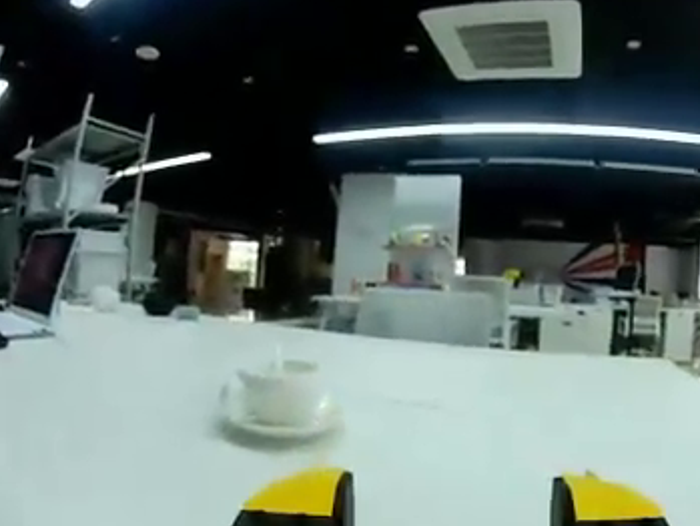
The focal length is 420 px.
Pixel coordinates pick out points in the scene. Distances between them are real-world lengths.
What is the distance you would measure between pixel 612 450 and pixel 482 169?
5.200 meters

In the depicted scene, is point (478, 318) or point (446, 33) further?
point (446, 33)

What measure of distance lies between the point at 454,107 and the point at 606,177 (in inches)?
98.85

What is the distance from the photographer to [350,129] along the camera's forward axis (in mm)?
4552

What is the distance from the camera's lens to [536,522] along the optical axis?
0.805 ft

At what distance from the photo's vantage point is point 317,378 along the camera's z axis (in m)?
0.455

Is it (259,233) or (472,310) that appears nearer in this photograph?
(472,310)

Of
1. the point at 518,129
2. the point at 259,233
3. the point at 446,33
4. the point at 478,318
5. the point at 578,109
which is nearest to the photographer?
the point at 478,318

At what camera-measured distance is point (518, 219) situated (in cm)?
496.3

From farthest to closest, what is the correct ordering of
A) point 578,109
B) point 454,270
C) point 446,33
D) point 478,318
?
point 454,270 > point 578,109 > point 446,33 > point 478,318

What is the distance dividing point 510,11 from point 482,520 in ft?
8.079

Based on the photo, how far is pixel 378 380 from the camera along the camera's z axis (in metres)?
0.712

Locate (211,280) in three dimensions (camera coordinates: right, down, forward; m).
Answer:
(-1.908, 0.214, 5.595)

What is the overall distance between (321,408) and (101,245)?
2.718 m

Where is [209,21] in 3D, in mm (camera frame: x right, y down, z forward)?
(-1137, -1748, 2662)

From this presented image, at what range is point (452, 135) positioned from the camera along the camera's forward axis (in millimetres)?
4445

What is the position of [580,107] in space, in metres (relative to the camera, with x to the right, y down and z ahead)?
(2.007, -1.454, 3.240)

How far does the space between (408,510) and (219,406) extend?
0.325 meters

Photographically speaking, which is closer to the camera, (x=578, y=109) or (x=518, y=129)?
(x=578, y=109)

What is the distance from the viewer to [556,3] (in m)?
1.776

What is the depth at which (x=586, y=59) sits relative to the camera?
8.248 ft

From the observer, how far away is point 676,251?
14.154 feet

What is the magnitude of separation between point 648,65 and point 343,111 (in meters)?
2.854
